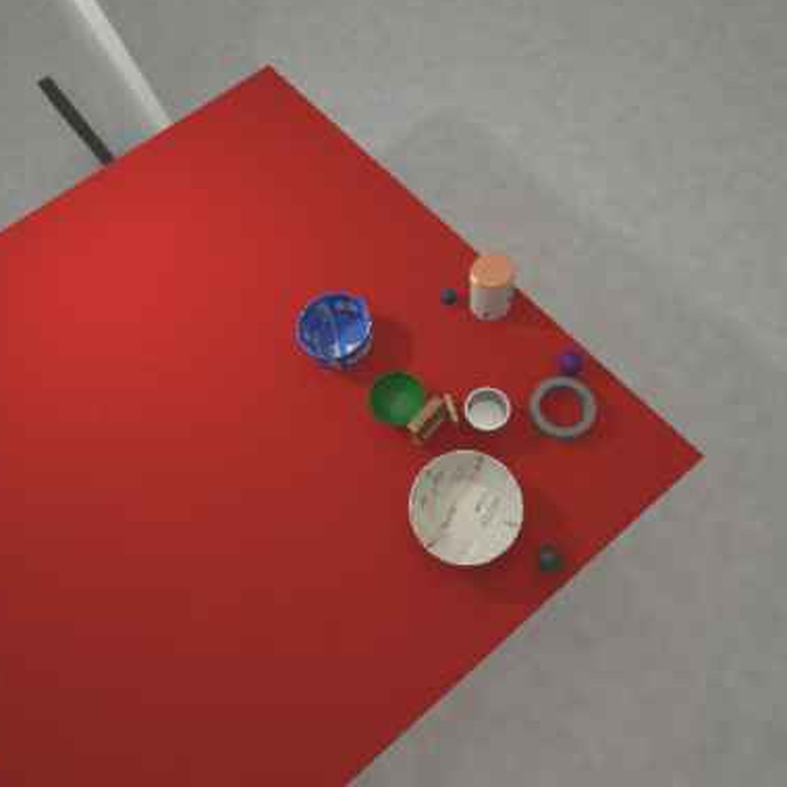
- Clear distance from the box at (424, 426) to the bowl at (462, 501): 4.3 cm
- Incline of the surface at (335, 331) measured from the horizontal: 0°
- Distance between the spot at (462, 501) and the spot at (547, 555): 15.1 cm
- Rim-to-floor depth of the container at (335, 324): 6.0 cm
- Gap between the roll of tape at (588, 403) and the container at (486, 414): 3.6 cm
